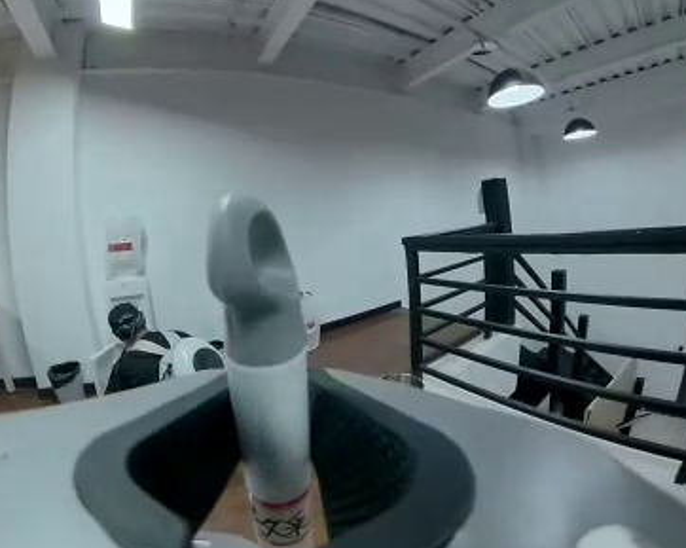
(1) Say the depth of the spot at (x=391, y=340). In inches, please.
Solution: 105.3 in
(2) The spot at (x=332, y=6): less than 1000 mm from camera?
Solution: no
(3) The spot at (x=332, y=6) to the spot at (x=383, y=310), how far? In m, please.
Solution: 3.159 m
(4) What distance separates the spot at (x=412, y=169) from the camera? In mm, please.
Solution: 3432 mm
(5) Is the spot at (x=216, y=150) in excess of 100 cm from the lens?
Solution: yes
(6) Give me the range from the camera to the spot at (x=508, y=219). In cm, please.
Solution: 219.4 cm
